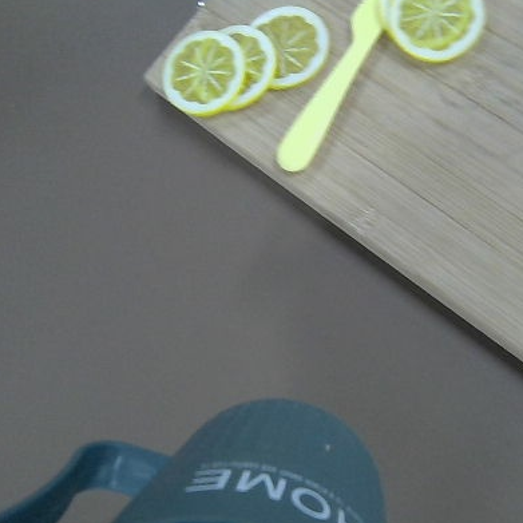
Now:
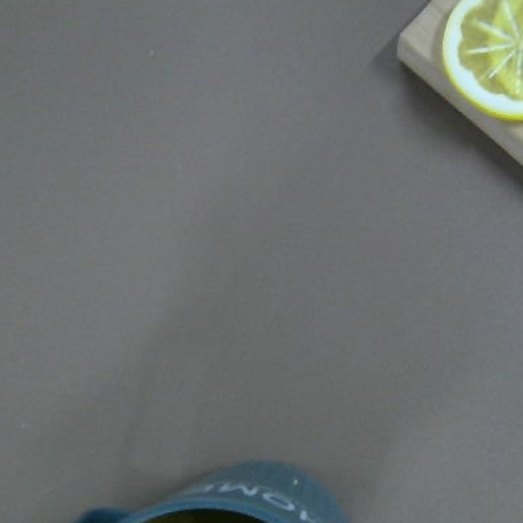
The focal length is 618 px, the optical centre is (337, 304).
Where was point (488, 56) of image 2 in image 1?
[188, 81]
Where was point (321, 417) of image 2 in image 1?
[104, 314]
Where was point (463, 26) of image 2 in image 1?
[174, 64]
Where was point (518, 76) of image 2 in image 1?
[204, 90]
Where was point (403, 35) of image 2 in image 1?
[144, 75]
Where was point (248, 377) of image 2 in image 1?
[61, 293]
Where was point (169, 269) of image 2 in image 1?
[17, 232]
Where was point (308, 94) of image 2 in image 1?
[100, 118]
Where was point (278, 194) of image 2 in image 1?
[82, 180]
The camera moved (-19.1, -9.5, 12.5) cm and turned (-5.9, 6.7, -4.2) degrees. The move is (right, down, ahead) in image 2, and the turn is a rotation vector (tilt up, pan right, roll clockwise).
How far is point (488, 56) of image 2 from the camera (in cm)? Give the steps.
Match in image 1: (188, 81)
Lens distortion: small
Without the rotation = (188, 81) rotated by (5.9, -6.7, 4.2) degrees = (121, -18)
Disparity in x = 121 − 488 = -367 px
Pixels from centre = 121 − 337 = -216 px
Depth = (focal length × move right − pixels from centre × move ahead) ÷ disparity = (618 × (-19.1) − (-216) × 12.5) ÷ (-367) = (-11803.8 − (-2700)) ÷ (-367) = -9103.8 ÷ (-367) = 24.8 cm
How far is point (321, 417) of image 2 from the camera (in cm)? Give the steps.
Match in image 1: (104, 314)
Lens distortion: small
Without the rotation = (104, 314) rotated by (5.9, -6.7, 4.2) degrees = (18, 228)
Disparity in x = 18 − 321 = -303 px
Pixels from centre = 18 − 337 = -319 px
Depth = (focal length × move right − pixels from centre × move ahead) ÷ disparity = (618 × (-19.1) − (-319) × 12.5) ÷ (-303) = (-11803.8 − (-3987.5)) ÷ (-303) = -7816.3 ÷ (-303) = 25.8 cm
